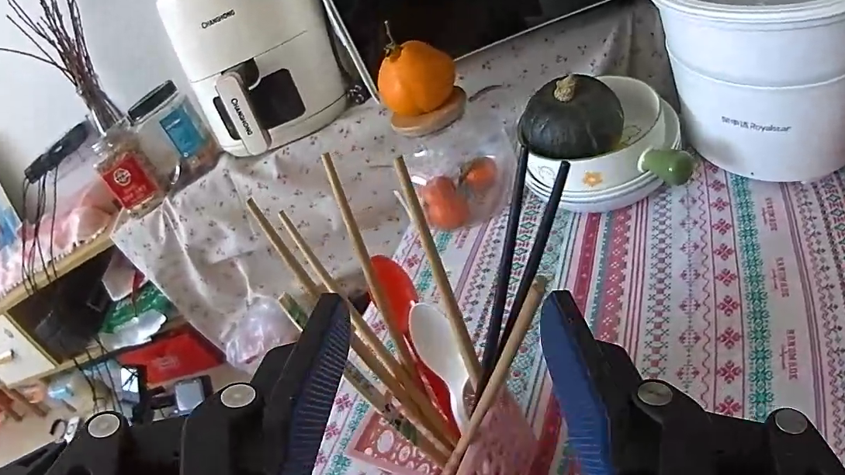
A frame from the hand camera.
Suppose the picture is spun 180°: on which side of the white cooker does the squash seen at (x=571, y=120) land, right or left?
Right

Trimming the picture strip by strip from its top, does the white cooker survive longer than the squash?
No

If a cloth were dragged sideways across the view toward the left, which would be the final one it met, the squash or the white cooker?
The squash

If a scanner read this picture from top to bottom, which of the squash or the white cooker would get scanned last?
The squash

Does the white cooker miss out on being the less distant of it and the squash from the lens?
No

